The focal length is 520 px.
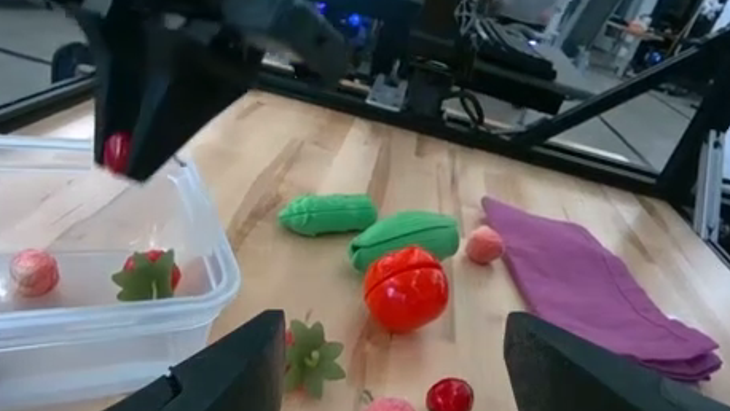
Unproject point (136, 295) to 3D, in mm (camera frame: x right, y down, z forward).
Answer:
(-125, 49, 274)

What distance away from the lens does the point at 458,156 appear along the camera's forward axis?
59.3cm

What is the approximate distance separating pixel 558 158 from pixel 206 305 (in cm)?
51.7

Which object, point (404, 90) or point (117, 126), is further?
point (404, 90)

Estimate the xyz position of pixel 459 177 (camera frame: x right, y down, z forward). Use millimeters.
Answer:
(97, -28, 539)

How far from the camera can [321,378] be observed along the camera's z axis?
0.26 metres

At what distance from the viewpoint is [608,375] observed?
0.241ft

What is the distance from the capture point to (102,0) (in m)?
0.23

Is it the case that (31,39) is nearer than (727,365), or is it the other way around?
(727,365)

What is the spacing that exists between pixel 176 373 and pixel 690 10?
4311 millimetres

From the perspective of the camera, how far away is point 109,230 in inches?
12.97

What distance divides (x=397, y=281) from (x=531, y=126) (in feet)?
1.33

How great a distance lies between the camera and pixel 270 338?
0.09 meters

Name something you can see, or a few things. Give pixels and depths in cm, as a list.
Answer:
- strawberry [149,274]: 27.6 cm

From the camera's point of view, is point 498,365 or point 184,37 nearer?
point 184,37

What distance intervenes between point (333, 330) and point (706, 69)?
0.52 metres

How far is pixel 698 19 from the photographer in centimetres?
354.2

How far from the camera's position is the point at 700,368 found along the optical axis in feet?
1.12
